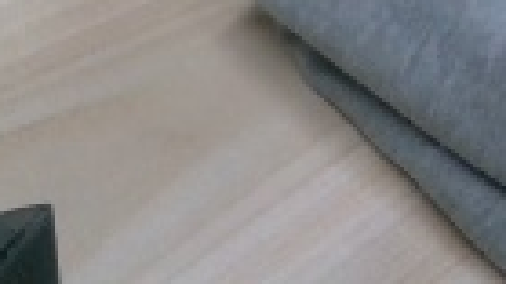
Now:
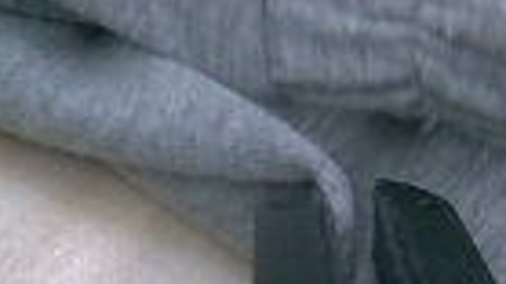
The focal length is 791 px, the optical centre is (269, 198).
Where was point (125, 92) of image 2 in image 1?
out of view
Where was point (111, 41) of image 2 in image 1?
out of view
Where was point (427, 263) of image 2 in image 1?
on the gripper
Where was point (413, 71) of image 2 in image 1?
out of view
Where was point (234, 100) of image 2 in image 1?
out of view
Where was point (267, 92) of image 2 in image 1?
out of view
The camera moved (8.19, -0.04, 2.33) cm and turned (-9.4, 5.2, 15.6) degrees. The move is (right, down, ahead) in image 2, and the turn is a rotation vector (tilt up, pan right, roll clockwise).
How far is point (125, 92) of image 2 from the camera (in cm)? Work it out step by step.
Same point in image 1: out of view, so can't triangulate
Depth: about 10.0 cm
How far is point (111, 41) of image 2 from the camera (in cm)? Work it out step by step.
Same point in image 1: out of view, so can't triangulate
Depth: about 10.5 cm
